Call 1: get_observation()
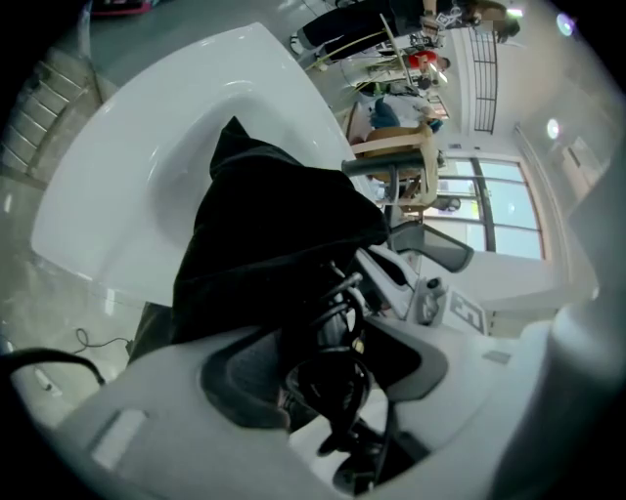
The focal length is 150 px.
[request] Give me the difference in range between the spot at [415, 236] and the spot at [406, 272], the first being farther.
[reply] The spot at [415, 236] is 0.737 m farther back.
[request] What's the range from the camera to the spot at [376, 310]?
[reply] About 0.158 m.
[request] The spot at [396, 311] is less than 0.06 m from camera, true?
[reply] No.
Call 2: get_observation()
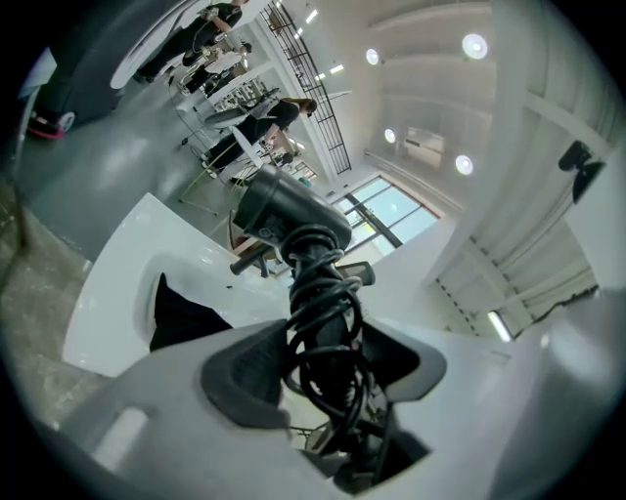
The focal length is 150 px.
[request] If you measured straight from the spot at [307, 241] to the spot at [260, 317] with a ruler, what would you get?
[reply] They're about 0.495 m apart.
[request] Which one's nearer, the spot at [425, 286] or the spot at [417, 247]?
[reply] The spot at [425, 286], it seems.
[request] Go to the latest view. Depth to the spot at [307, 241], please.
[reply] I'd say 0.132 m.
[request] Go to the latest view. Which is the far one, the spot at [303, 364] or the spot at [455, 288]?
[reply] The farther one is the spot at [455, 288].
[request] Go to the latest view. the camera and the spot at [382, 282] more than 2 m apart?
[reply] Yes.
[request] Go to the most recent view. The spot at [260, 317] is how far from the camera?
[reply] Somewhere near 0.495 m.
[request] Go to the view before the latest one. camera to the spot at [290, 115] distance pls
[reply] 0.192 m or so.
